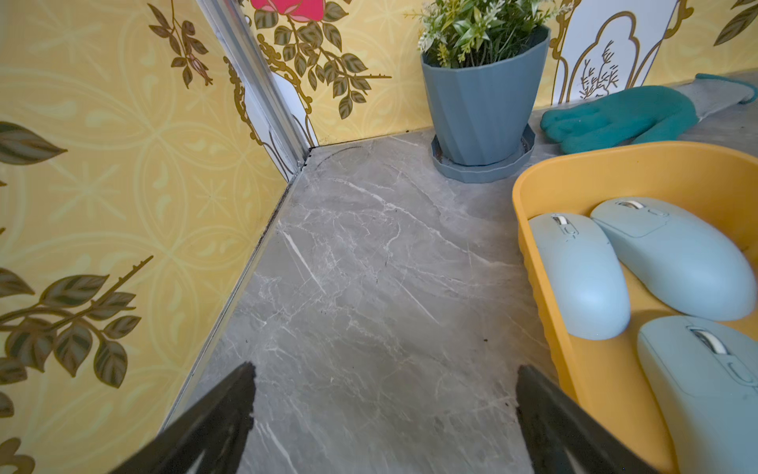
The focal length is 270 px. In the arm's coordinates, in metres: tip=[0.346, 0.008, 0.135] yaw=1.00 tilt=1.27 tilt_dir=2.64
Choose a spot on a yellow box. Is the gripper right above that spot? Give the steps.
Yellow box: pixel (646, 163)
Going straight down, the gripper lands at: (426, 446)
Error right in the picture ≈ 0.213 m
Error up in the picture ≈ 0.159 m
Picture right, in the arm's axes = (cos(yaw), sin(yaw)) = (cos(1.00), sin(1.00)) = (0.540, 0.841)
Picture up, in the arm's axes = (-sin(yaw), cos(yaw)) = (-0.841, 0.540)
Move = error right × picture right + error up × picture up = 0.213 × (0.540, 0.841) + 0.159 × (-0.841, 0.540) = (-0.019, 0.265) m
Goal = tip + move = (0.346, 0.008) + (-0.019, 0.265) = (0.327, 0.273) m
Length of the move = √((-0.019)² + 0.265²) = 0.266 m
Lined up (within 0.02 m)? 0.266 ≥ 0.02, so no
